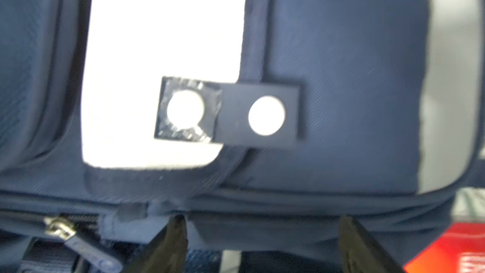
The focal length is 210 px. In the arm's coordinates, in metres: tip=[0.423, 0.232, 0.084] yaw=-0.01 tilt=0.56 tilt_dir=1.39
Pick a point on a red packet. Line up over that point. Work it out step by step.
Red packet: at (481, 261)
Spot straight below the gripper: (260, 218)
Gap right in the picture ≈ 0.191 m
Gap up in the picture ≈ -0.063 m
Picture right, in the arm's axes = (cos(yaw), sin(yaw)) = (cos(-0.01), sin(-0.01)) = (1.000, -0.010)
Picture up, in the arm's axes = (-sin(yaw), cos(yaw)) = (0.010, 1.000)
Move = gap right × picture right + gap up × picture up = 0.191 × (1.000, -0.010) + (-0.063) × (0.010, 1.000) = (0.190, -0.065) m
New position = tip + move = (0.423, 0.232) + (0.190, -0.065) = (0.613, 0.167) m
Length of the move = √(0.190² + (-0.065)²) = 0.201 m
Lined up to begin with (within 0.02 m)? 0.201 ≥ 0.02, so no
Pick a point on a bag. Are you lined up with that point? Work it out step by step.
Bag: at (355, 32)
Spot straight below the gripper: (260, 218)
Gap right in the picture ≈ 0.046 m
Gap up in the picture ≈ 0.085 m
Picture right, in the arm's axes = (cos(yaw), sin(yaw)) = (cos(-0.01), sin(-0.01)) = (1.000, -0.010)
Picture up, in the arm's axes = (-sin(yaw), cos(yaw)) = (0.010, 1.000)
Move = gap right × picture right + gap up × picture up = 0.046 × (1.000, -0.010) + 0.085 × (0.010, 1.000) = (0.047, 0.085) m
New position = tip + move = (0.423, 0.232) + (0.047, 0.085) = (0.470, 0.317) m
Length of the move = √(0.047² + 0.085²) = 0.097 m
Lined up (within 0.02 m)? 0.097 ≥ 0.02, so no
